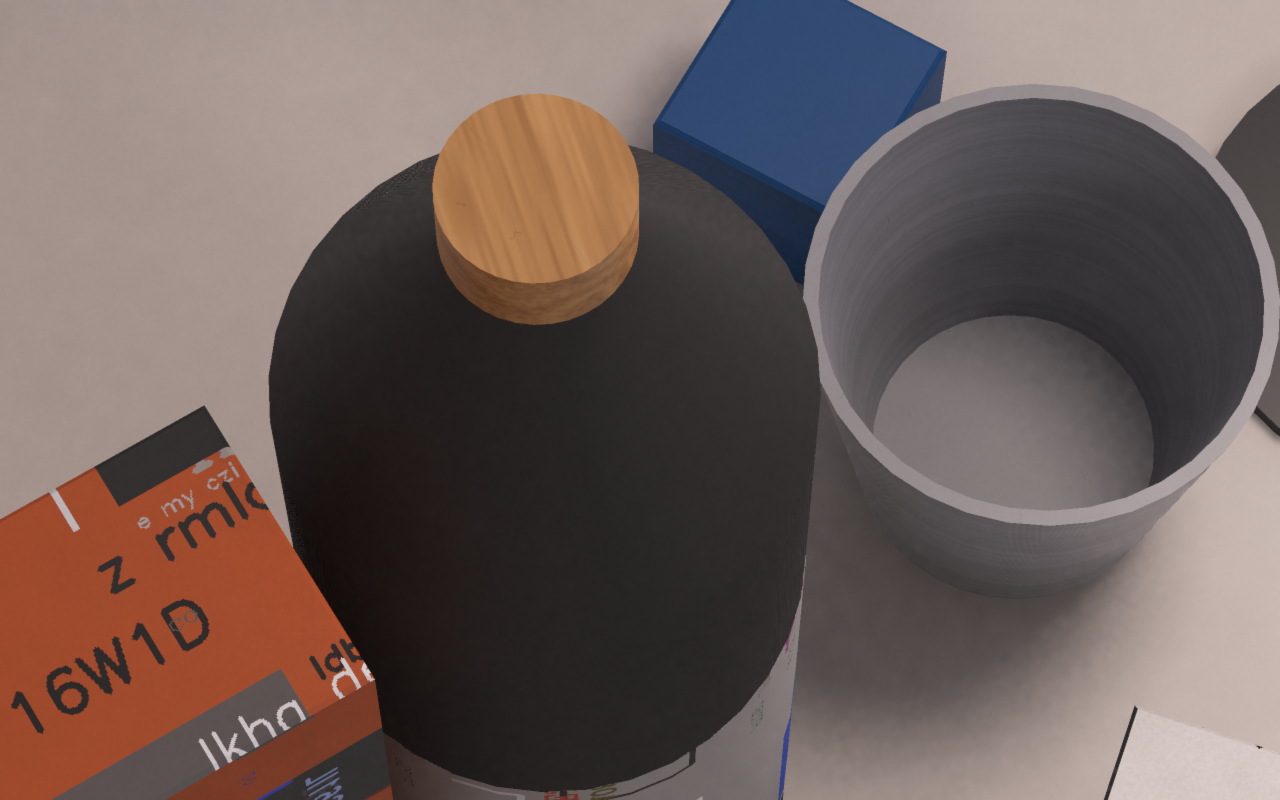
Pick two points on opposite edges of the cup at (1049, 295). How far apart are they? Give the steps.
Real size ~ 9.6 cm
Endpoints: (863, 492), (1195, 142)
Apparent size = sqrt((1195 - 863)**2 + (492 - 142)**2) = 482 px
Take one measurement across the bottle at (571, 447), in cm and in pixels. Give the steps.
Real size ~ 8.5 cm
Endpoints: (275, 447), (815, 447)
Apparent size = 815 - 275 = 540 px
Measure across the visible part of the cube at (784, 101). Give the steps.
Real size ~ 4.0 cm
Endpoints: (704, 42), (859, 157)
Apparent size = sqrt((859 - 704)**2 + (157 - 42)**2) = 193 px
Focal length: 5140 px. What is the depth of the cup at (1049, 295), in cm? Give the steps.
Distance from the camera = focal length * real size / apparent size = 5140 * 9.6 / 482 = 102.4 cm
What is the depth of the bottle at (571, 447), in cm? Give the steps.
Distance from the camera = focal length * real size / apparent size = 5140 * 8.5 / 540 = 80.9 cm
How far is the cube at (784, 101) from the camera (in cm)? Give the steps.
Distance from the camera = focal length * real size / apparent size = 5140 * 4.0 / 193 = 106.5 cm
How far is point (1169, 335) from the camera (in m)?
1.040
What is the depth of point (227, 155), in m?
1.087
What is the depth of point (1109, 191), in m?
1.022
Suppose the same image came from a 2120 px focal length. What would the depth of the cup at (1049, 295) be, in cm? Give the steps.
Distance from the camera = focal length * real size / apparent size = 2120 * 9.6 / 482 = 42.2 cm
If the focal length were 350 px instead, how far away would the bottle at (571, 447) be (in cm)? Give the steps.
Distance from the camera = focal length * real size / apparent size = 350 * 8.5 / 540 = 5.5 cm
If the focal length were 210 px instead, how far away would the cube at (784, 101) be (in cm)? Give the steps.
Distance from the camera = focal length * real size / apparent size = 210 * 4.0 / 193 = 4.4 cm
